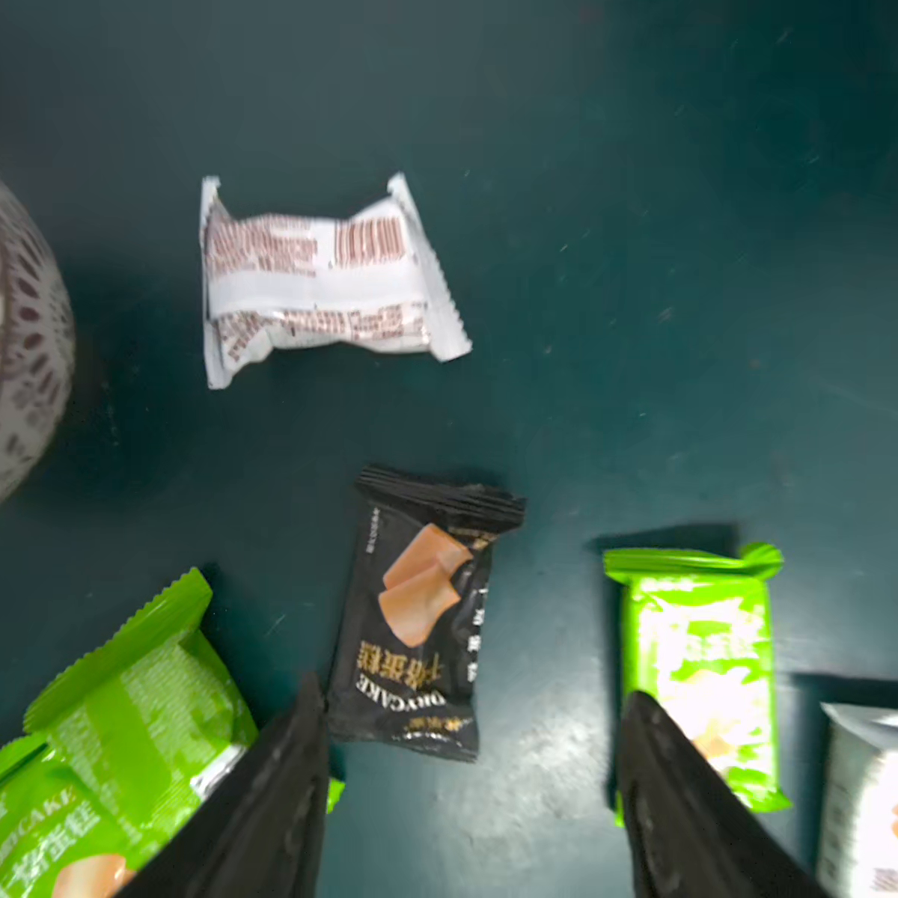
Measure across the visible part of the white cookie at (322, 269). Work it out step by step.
Physical size ≈ 6.5 cm
Edge pixels: (203, 284), (436, 255)
Apparent size = √((436 - 203)² + (284 - 255)²) = 235 px
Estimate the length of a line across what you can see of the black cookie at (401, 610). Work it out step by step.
Physical size ≈ 4.2 cm
Edge pixels: (345, 601), (481, 624)
Apparent size = √((481 - 345)² + (624 - 601)²) = 138 px
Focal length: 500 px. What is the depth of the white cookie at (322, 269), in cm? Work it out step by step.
Depth = focal length · physical size / apparent size = 500 · 6.5 / 235 = 13.8 cm
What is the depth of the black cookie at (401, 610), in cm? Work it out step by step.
Depth = focal length · physical size / apparent size = 500 · 4.2 / 138 = 15.2 cm
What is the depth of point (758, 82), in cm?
16.9
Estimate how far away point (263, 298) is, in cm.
13.7
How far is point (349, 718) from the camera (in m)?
0.151
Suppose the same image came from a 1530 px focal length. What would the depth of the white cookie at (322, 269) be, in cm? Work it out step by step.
Depth = focal length · physical size / apparent size = 1530 · 6.5 / 235 = 42.3 cm
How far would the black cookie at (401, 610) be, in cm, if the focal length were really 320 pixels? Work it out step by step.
Depth = focal length · physical size / apparent size = 320 · 4.2 / 138 = 9.7 cm
